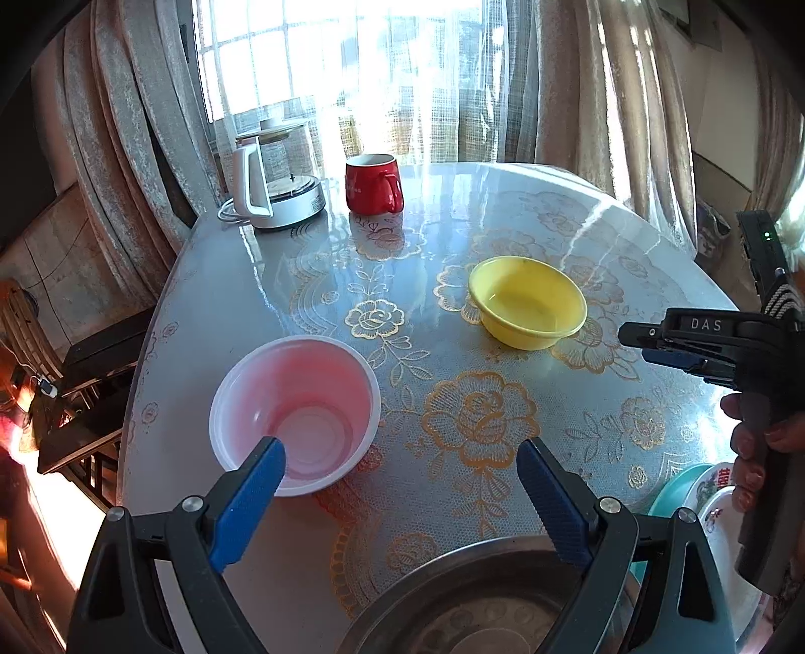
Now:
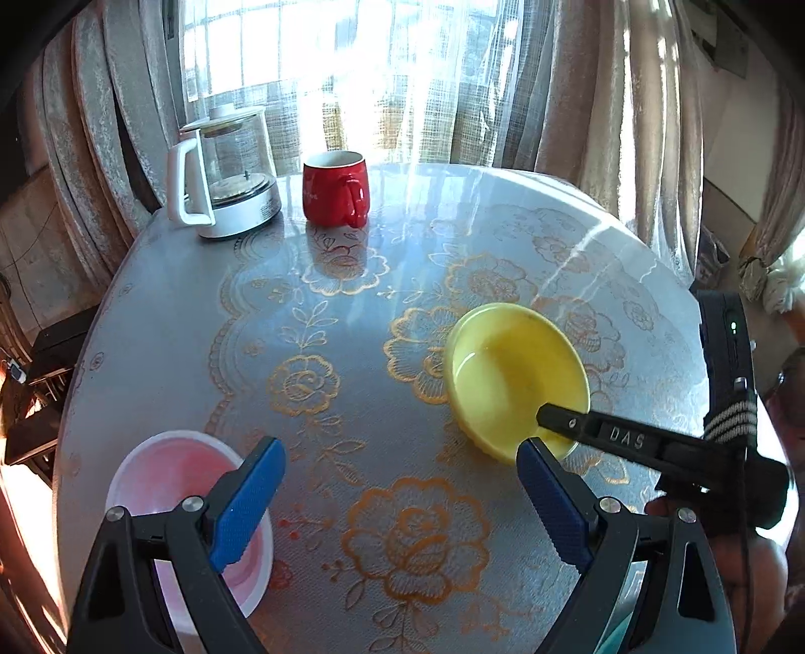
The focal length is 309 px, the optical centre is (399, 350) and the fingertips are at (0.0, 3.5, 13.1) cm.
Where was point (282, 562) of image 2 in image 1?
[372, 447]
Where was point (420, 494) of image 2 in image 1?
[479, 383]
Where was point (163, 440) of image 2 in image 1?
[263, 351]
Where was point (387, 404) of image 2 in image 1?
[442, 326]
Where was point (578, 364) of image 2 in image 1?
[578, 295]
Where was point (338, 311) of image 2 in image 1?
[393, 270]
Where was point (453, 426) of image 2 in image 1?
[494, 337]
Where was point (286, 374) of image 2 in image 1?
[360, 313]
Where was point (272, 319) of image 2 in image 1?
[340, 279]
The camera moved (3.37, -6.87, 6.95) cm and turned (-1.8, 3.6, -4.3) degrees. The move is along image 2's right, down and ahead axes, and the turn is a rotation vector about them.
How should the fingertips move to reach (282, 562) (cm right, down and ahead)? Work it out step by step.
Match in image 1: (372, 447)
Lens distortion: too large to triangulate
Depth by eye ≈ 14.7 cm
Right of the camera ≈ -7.2 cm
Down from the camera ≈ 13.1 cm
From the fingertips = (right, down, depth) - fingertips = (-7.2, 13.1, 14.7) - (0.0, 3.5, 13.1) = (-7.2, 9.6, 1.6) cm
Is that point where the fingertips would close? no
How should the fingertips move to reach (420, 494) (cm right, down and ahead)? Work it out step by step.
Match in image 1: (479, 383)
Lens distortion: too large to triangulate
Depth by eye ≈ 18.3 cm
Right of the camera ≈ 1.4 cm
Down from the camera ≈ 9.3 cm
From the fingertips = (right, down, depth) - fingertips = (1.4, 9.3, 18.3) - (0.0, 3.5, 13.1) = (1.4, 5.8, 5.2) cm
Is that point where the fingertips would close? no
